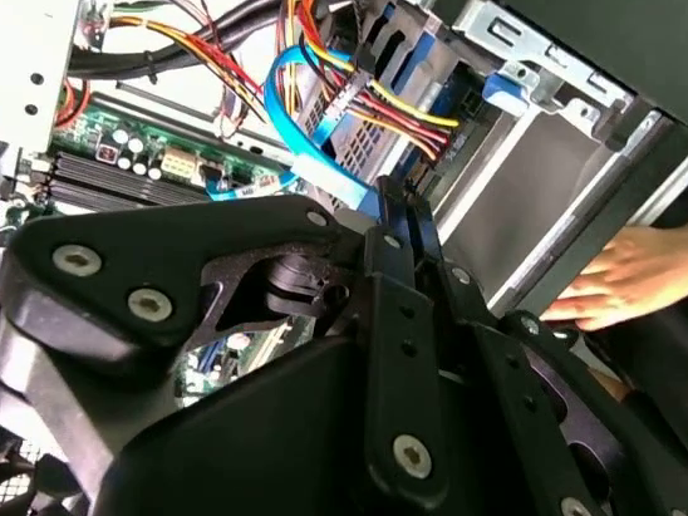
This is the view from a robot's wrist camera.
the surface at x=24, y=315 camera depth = 0.068 m
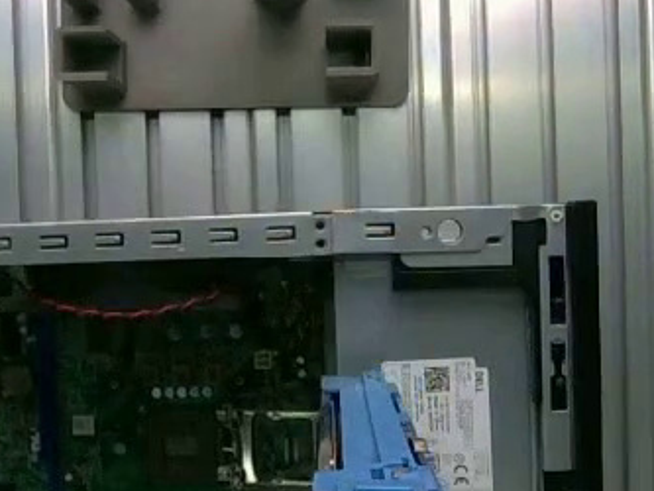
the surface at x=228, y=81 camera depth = 0.467 m
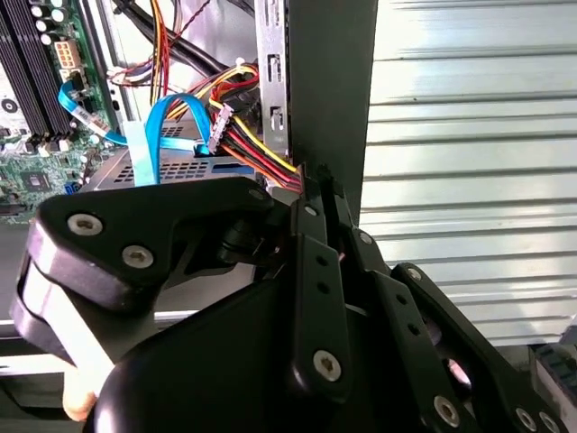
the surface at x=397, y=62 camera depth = 0.315 m
